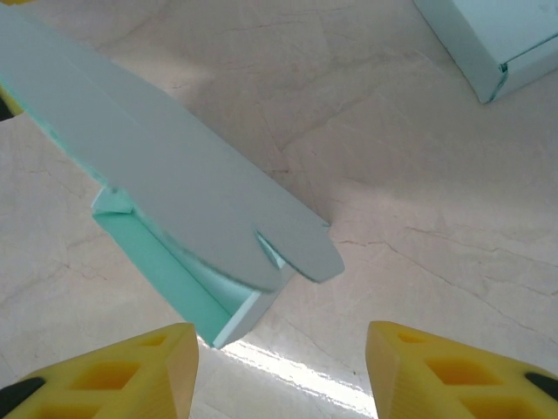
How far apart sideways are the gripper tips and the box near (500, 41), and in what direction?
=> For the box near (500, 41): 4.2 in to the right.
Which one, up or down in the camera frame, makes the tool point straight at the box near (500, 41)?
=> Go up to aim at the box near (500, 41).
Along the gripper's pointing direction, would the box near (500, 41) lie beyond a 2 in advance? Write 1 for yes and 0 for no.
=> 1
